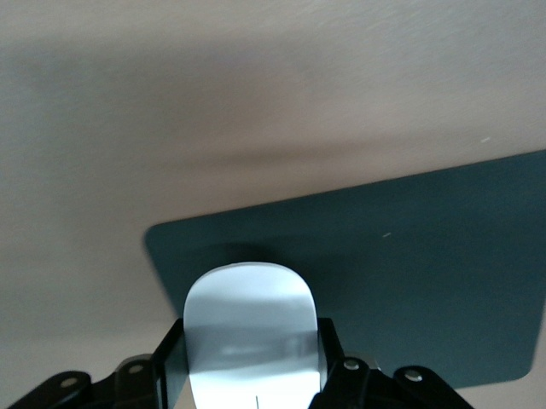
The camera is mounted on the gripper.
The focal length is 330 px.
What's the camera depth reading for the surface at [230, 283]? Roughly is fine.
5 in
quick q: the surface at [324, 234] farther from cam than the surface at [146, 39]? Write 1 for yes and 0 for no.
1
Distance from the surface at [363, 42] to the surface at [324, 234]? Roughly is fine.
3 in
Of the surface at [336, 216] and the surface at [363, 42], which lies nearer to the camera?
The surface at [363, 42]
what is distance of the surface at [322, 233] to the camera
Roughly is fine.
6 in
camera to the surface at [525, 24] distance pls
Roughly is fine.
5 in
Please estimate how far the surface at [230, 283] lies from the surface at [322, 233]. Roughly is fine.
2 in
